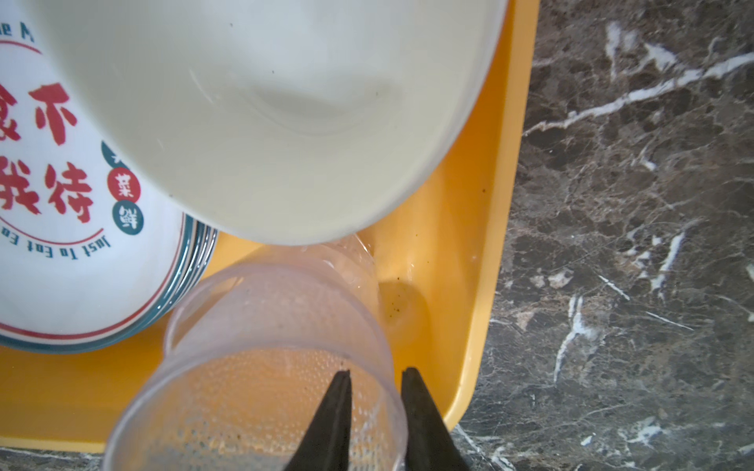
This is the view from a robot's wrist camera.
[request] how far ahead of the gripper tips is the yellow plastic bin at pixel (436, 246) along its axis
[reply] 8.1 cm
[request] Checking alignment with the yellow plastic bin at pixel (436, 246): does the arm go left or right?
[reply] right
